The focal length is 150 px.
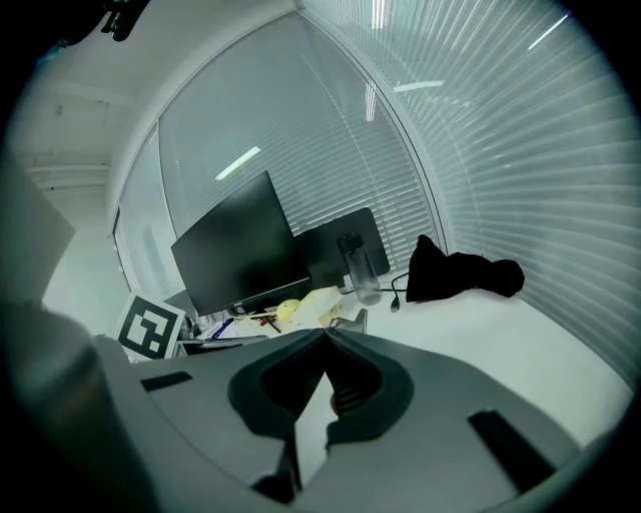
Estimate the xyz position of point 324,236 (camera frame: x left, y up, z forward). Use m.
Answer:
(-0.004, 0.060, 0.503)

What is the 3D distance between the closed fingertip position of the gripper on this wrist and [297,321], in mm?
287

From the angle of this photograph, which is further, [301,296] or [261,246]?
[301,296]

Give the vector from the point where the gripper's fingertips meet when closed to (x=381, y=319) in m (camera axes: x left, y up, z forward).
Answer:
(-0.140, -0.095, 0.213)

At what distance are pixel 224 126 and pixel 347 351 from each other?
96.4cm

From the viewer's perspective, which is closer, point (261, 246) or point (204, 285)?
point (261, 246)

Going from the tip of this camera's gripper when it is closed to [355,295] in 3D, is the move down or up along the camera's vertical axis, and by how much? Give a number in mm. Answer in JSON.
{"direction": "down", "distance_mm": 78}

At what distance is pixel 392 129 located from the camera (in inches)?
16.92

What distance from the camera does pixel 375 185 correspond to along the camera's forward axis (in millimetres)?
490

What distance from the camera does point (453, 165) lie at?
0.990 feet

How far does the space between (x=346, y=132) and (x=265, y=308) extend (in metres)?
0.776

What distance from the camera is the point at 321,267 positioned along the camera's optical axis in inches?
20.88

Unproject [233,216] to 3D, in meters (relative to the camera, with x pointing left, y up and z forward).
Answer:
(0.288, 0.123, 0.443)

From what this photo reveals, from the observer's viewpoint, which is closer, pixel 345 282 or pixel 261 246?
pixel 261 246

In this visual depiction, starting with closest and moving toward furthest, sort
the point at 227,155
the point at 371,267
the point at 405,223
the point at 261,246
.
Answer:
the point at 371,267 → the point at 261,246 → the point at 405,223 → the point at 227,155

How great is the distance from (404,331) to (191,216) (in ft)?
3.425

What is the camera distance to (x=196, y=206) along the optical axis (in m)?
0.656

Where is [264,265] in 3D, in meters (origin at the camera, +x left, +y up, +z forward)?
(0.180, -0.032, 0.454)

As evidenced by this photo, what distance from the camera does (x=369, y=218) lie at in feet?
1.518

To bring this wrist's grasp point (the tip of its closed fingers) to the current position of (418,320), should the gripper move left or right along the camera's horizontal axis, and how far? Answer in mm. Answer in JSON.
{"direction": "right", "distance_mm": 199}

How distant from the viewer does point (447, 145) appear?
11.20 inches

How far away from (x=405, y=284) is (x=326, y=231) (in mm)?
294

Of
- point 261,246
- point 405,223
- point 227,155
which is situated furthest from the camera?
point 227,155

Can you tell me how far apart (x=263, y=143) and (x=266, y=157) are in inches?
2.76

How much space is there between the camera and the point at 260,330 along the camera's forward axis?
472 millimetres

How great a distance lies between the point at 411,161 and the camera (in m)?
0.437

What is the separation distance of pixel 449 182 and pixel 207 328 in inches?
45.66
